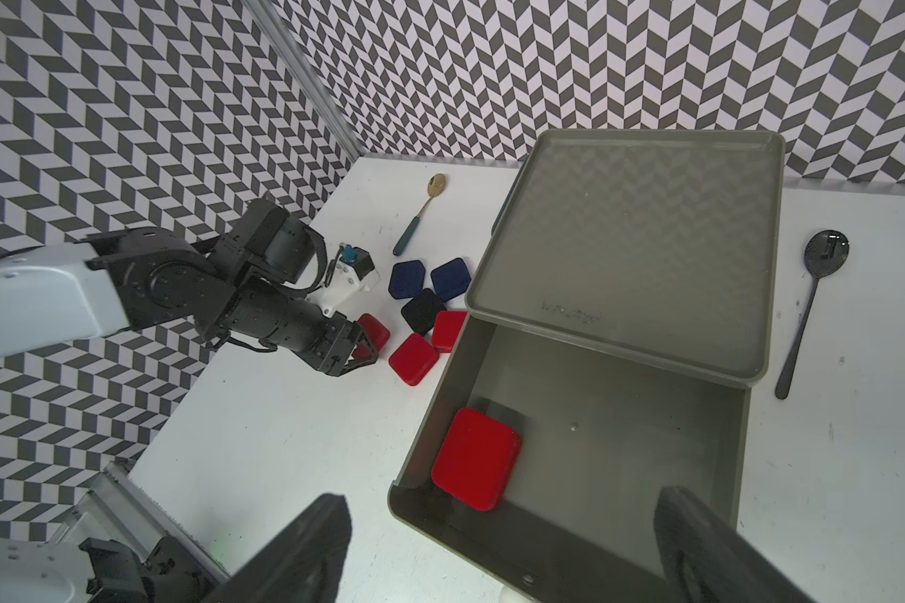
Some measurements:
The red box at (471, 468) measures 5.3 centimetres across.
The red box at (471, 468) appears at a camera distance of 25.9 centimetres.
